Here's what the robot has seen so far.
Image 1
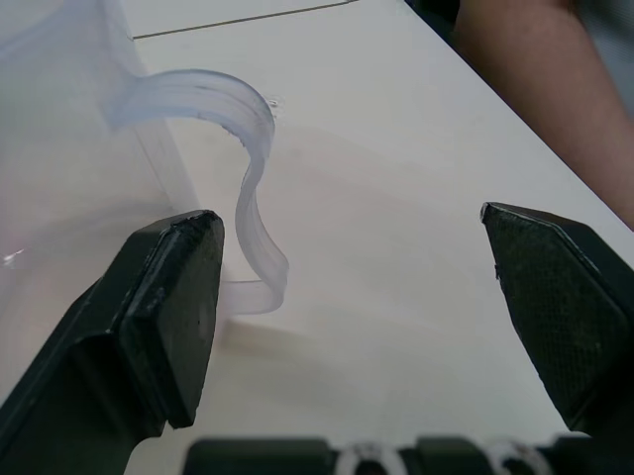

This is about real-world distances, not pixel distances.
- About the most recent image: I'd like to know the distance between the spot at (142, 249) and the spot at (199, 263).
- Close to 11 mm.
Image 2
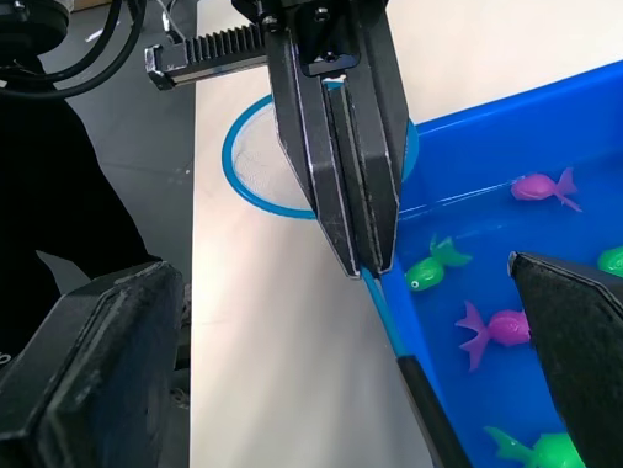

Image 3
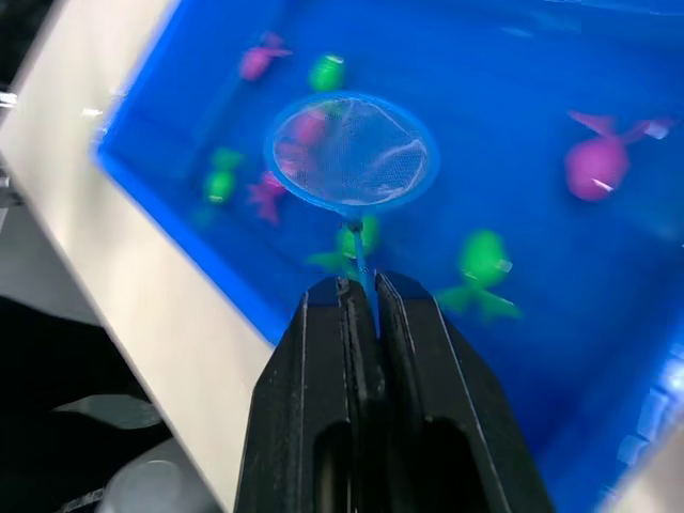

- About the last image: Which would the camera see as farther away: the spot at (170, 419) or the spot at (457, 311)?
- the spot at (170, 419)
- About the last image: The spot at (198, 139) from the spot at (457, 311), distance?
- Somewhere around 216 mm.
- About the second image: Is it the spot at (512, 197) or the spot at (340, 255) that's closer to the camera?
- I'd say the spot at (340, 255).
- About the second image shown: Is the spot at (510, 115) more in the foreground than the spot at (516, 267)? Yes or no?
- No
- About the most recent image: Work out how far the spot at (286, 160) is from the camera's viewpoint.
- Around 172 mm.
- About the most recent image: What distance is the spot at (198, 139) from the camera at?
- I'd estimate 296 mm.
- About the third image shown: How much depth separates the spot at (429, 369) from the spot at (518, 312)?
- by 110 mm
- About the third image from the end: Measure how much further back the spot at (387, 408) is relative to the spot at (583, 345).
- That's about 59 mm.
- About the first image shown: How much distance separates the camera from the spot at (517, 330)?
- Its depth is about 82 mm.
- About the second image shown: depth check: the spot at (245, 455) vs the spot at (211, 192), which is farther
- The spot at (211, 192) is the more distant one.
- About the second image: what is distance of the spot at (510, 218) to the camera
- It's 279 mm away.
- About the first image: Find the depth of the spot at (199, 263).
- Looks like 74 mm.
